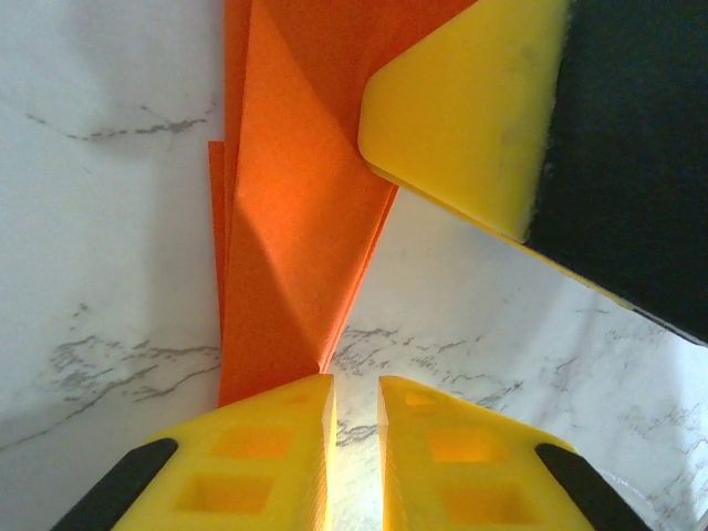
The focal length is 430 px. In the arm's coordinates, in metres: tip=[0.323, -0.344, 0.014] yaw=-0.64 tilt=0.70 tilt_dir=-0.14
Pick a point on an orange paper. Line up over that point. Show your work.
Orange paper: at (293, 199)
Spot straight below the gripper: (350, 393)
Gap right in the image ≈ -0.014 m
Gap up in the image ≈ 0.043 m
Image right, in the arm's axes = (cos(yaw), sin(yaw)) = (cos(-0.64), sin(-0.64)) = (0.802, -0.597)
Image up, in the arm's axes = (-sin(yaw), cos(yaw)) = (0.597, 0.802)
Move = gap right · image right + gap up · image up = -0.014 · (0.802, -0.597) + 0.043 · (0.597, 0.802) = (0.014, 0.043) m
Goal = tip + move = (0.323, -0.344) + (0.014, 0.043) = (0.337, -0.301) m
Distance to move = √(0.014² + 0.043²) = 0.045 m
Lined up before the move (within 0.02 m)? 0.045 ≥ 0.02, so no
